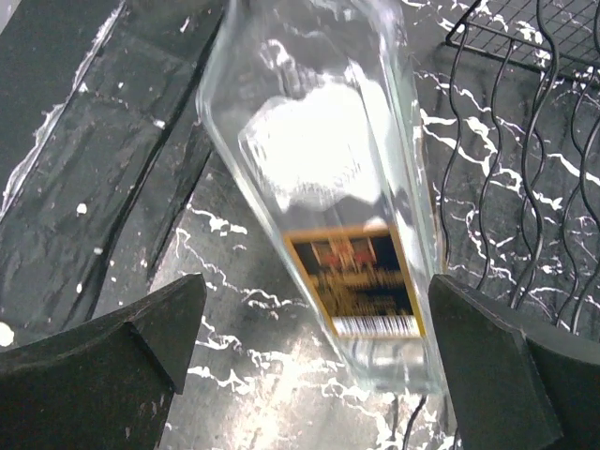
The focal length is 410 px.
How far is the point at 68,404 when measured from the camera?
7.1cm

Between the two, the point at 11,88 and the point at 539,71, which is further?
the point at 539,71

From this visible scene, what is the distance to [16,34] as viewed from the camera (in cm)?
28.0

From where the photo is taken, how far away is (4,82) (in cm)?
27.5

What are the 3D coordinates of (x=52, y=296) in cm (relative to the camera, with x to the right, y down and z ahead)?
(-16.0, 4.6, 26.9)

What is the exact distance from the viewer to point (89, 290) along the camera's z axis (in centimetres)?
27.5

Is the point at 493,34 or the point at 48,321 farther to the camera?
the point at 493,34

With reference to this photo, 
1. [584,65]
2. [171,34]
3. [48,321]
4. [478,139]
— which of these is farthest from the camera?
[584,65]

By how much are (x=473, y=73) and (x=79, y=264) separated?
1.102 ft

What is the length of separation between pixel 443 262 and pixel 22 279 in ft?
0.962

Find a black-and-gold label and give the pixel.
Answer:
[358,281]

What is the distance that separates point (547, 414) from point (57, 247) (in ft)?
0.943

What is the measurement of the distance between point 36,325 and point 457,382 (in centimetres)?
26.2

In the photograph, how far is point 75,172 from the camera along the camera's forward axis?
0.279 m

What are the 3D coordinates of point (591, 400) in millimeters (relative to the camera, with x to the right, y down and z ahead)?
(44, 26, 58)

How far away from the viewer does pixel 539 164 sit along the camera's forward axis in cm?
33.5

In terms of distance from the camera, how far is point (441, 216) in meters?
0.301

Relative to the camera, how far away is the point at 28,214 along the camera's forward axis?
271mm
